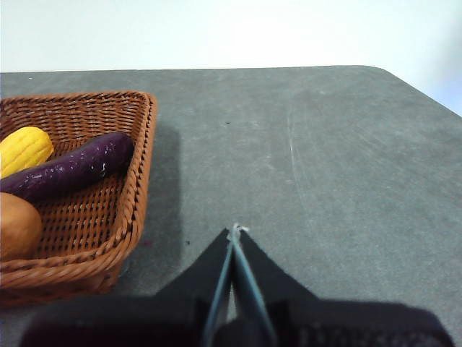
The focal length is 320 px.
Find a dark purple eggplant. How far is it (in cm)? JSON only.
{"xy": [106, 155], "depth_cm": 31.7}
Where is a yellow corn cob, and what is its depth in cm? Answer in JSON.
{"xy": [26, 148], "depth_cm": 32.0}
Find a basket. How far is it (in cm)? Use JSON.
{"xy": [94, 224], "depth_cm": 29.0}
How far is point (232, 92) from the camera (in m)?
0.598
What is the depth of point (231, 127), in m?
0.479
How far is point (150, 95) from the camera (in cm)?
39.6
